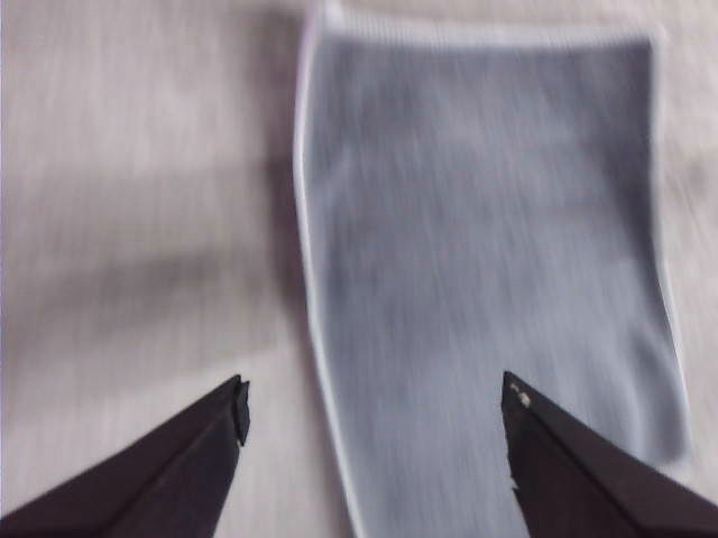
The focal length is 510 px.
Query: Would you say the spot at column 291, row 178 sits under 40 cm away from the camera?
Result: Yes
